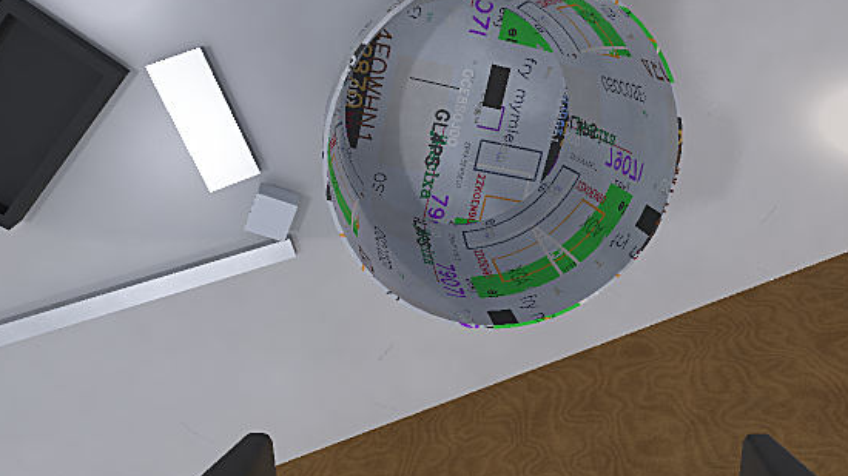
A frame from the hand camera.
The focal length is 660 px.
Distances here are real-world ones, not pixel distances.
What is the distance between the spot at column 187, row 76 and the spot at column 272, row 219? 94 millimeters
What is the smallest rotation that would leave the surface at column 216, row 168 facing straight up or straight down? 0°
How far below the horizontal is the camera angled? 68°
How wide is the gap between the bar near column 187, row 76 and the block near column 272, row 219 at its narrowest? 8 millimeters
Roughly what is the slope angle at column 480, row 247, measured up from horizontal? 80°
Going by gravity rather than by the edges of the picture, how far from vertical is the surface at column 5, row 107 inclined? 90°
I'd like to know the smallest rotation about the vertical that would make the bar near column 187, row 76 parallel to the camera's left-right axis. 70°
